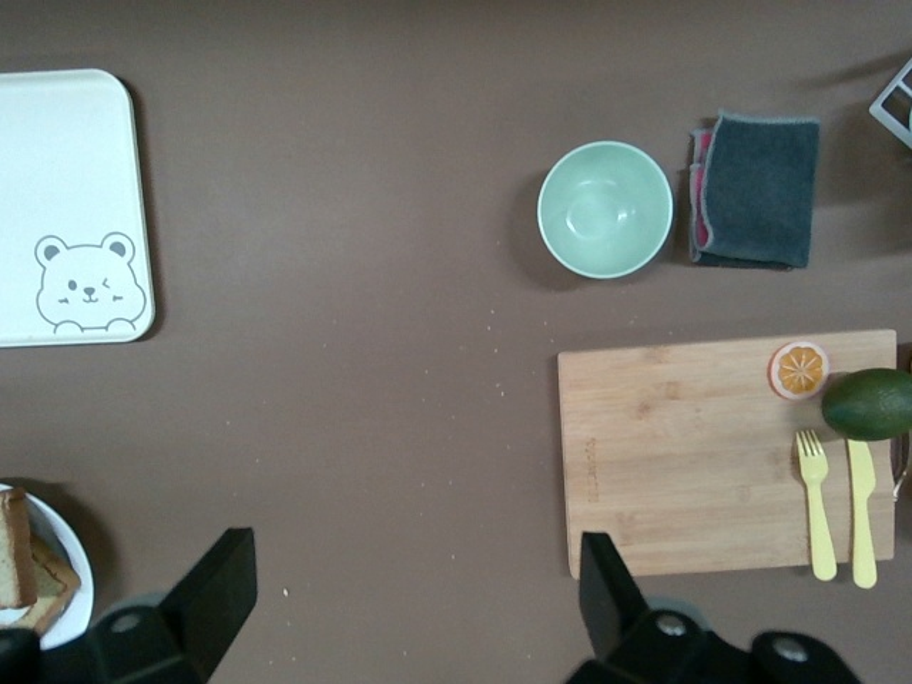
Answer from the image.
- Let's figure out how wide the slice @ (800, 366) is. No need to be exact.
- Around 0.06 meters
